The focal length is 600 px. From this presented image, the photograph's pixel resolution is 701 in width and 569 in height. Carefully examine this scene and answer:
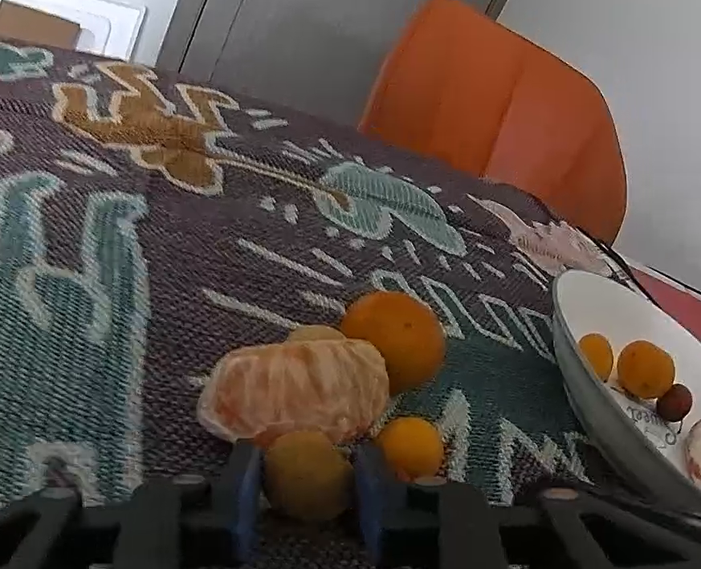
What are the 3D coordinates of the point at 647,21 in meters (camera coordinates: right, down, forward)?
(0.693, -0.612, 1.164)

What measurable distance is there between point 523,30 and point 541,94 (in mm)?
873

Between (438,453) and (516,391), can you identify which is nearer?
(438,453)

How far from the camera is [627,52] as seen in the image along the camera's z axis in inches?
47.83

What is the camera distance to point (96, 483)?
0.15 metres

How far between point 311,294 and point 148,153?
0.411 ft

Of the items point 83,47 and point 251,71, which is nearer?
point 83,47

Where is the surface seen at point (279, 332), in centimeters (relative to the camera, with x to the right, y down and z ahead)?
(-2.9, 2.0, 24.3)

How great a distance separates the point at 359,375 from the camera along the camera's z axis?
0.20 m

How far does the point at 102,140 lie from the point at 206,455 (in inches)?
8.15

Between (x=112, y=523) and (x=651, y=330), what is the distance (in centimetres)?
39.2

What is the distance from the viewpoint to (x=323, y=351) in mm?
197

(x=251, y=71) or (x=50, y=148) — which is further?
(x=251, y=71)

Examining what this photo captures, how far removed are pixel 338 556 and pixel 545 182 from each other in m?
0.81

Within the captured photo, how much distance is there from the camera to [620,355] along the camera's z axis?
343mm

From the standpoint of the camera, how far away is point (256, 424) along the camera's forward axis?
176 millimetres

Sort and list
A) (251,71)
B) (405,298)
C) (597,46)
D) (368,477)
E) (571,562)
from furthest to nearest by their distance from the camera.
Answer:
(251,71), (597,46), (405,298), (368,477), (571,562)

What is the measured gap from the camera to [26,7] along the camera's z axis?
1.28 metres

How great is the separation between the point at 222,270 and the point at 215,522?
0.17 metres

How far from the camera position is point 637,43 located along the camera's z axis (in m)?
1.19

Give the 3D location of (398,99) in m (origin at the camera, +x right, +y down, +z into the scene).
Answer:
(0.060, -0.225, 0.705)

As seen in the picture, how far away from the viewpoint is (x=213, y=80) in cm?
159.8

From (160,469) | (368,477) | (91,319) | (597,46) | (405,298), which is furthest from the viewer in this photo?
(597,46)
